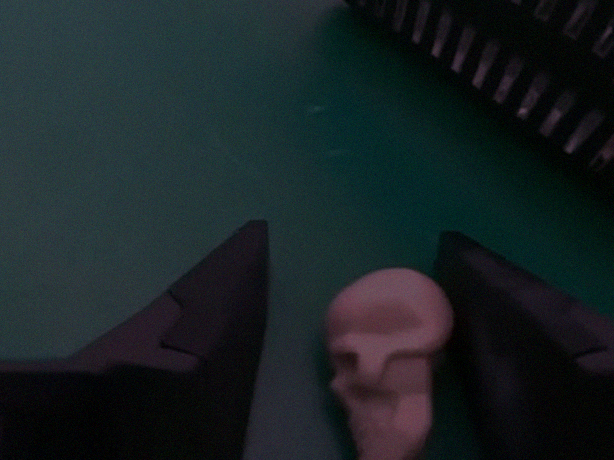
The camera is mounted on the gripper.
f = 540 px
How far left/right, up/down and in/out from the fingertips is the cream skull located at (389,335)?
5 mm to the right; 2 mm down; 23 mm back

